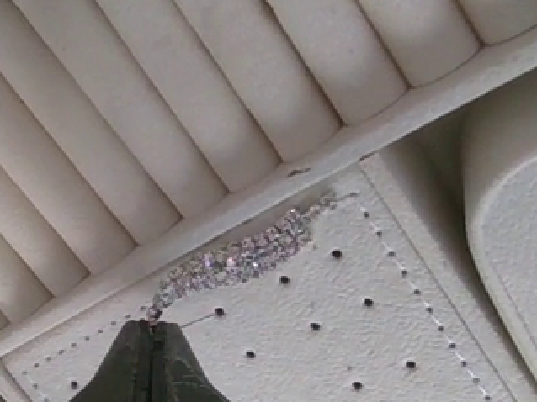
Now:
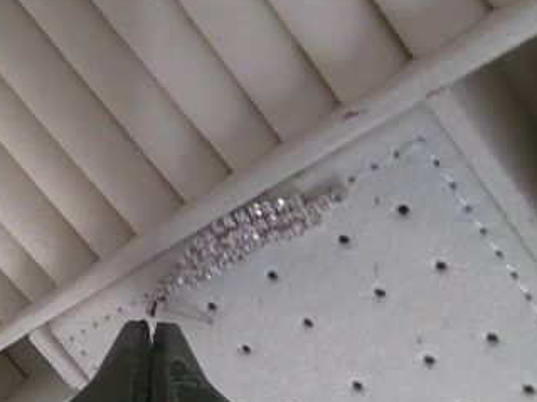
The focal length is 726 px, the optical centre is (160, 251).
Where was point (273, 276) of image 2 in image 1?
[220, 313]
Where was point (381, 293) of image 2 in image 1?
[316, 327]
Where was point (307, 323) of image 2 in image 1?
[249, 355]
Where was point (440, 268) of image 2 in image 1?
[367, 304]
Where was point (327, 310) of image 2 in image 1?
[268, 342]
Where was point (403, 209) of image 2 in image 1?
[336, 253]
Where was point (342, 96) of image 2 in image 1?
[285, 155]
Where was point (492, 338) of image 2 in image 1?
[411, 365]
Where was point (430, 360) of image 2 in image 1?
[357, 386]
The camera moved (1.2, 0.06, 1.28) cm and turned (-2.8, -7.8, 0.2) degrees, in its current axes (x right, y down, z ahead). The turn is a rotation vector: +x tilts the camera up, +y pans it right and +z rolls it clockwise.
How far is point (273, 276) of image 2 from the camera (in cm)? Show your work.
Same point in image 1: (220, 313)
Lens distortion: small
Corrected for the turn = (220, 313) rotated by (2.8, 7.8, -0.2) degrees = (321, 278)
Disparity in x = 321 - 273 = 48 px
Pixels from centre = 321 - 160 = 161 px
Depth = (focal length · move right - pixels from centre · move ahead) / disparity = (726 · 1.2 - 161 · 1.28) / 48 = (871.2 - 206.08) / 48 = 665.12 / 48 = 13.9 cm
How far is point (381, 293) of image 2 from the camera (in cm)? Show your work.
Same point in image 1: (316, 327)
Lens distortion: small
Corrected for the turn = (316, 327) rotated by (2.8, 7.8, -0.2) degrees = (423, 293)
Disparity in x = 423 - 381 = 42 px
Pixels from centre = 423 - 160 = 263 px
Depth = (focal length · move right - pixels from centre · move ahead) / disparity = (726 · 1.2 - 263 · 1.28) / 42 = (871.2 - 336.64) / 42 = 534.56 / 42 = 12.7 cm
